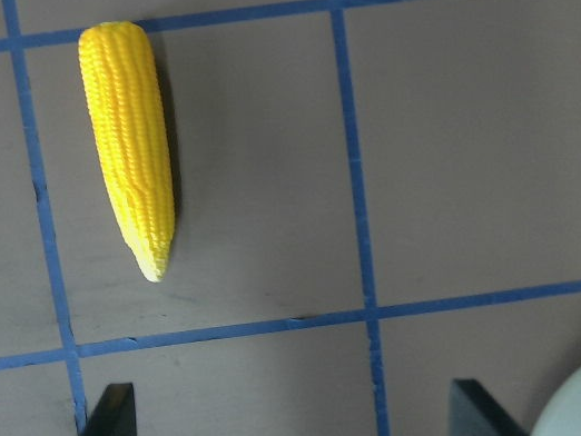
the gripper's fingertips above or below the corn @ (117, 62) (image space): below
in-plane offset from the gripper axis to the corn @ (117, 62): 10.1 cm left, then 13.6 cm up
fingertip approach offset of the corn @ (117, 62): 20.4 cm
